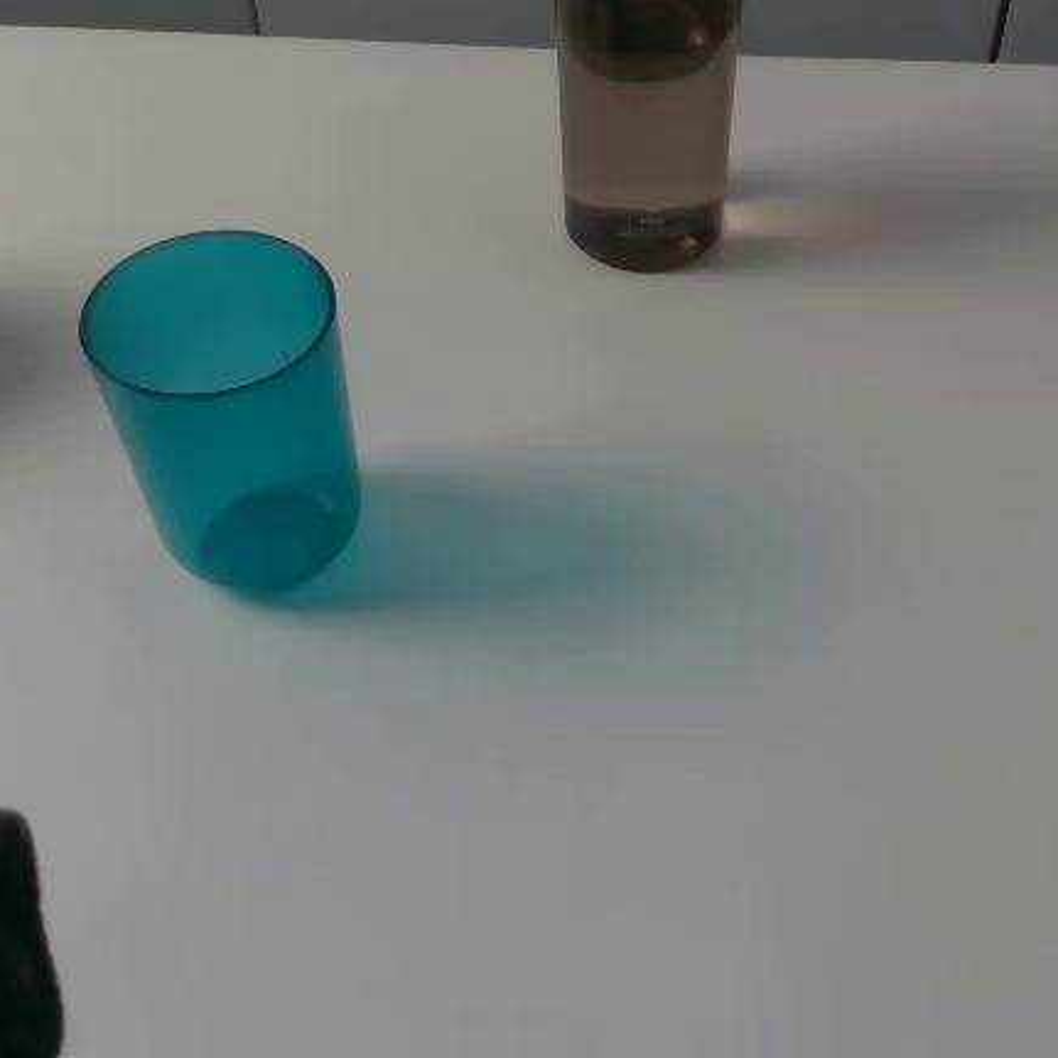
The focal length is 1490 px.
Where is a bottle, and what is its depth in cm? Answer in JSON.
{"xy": [651, 74], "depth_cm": 51.2}
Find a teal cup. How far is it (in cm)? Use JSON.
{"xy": [229, 406], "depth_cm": 39.4}
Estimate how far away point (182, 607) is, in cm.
46.1
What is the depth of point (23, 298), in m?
0.558
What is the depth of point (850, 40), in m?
0.832
